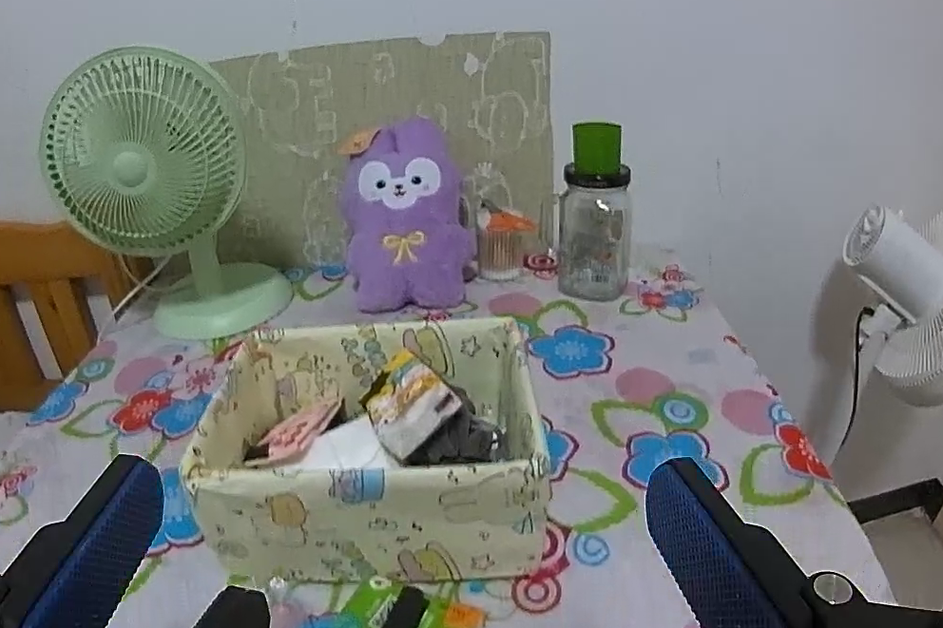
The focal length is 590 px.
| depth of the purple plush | 616 mm |
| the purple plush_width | 130 mm |
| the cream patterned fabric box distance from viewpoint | 292 mm |
